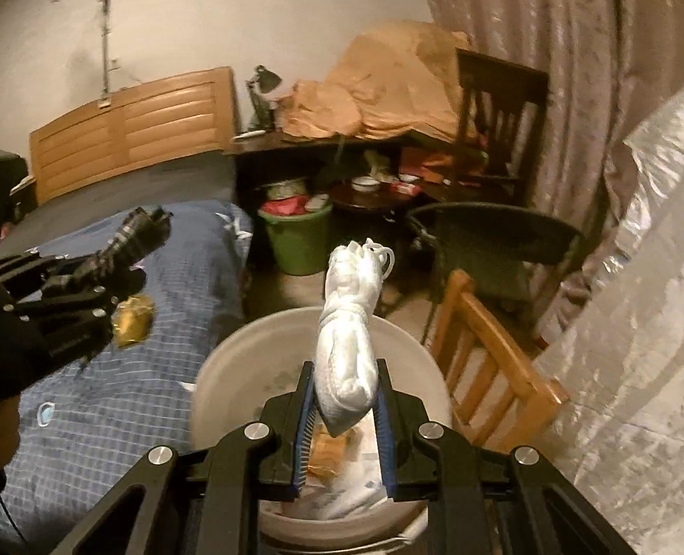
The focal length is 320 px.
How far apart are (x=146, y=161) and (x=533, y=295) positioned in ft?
6.920

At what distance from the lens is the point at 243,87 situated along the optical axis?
63.68 inches

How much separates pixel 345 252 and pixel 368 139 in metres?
1.239

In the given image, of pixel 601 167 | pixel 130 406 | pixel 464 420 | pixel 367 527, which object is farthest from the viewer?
pixel 601 167

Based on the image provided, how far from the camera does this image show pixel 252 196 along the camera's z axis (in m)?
1.356

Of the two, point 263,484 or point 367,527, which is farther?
point 367,527

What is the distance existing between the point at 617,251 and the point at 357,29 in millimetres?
1923

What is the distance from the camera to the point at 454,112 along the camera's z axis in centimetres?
109.7

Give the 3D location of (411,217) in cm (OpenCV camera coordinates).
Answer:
(17.4, -15.2, 78.7)

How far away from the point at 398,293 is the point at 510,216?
77.9 centimetres

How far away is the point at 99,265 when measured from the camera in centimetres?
17.5

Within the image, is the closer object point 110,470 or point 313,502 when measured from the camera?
point 110,470

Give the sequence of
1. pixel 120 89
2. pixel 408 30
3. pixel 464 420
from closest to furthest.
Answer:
pixel 464 420
pixel 408 30
pixel 120 89

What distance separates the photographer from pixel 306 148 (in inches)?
51.79

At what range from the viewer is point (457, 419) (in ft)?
1.477

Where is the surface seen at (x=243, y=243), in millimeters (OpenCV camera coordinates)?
(-269, -96, 847)

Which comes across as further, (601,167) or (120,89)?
(120,89)

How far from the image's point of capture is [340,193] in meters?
1.088

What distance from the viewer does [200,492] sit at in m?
0.060

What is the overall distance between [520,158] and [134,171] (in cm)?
198.9

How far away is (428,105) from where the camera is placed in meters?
1.152

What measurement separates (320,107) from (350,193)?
0.637 meters

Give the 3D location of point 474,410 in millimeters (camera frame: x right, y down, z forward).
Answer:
(202, 200, 426)
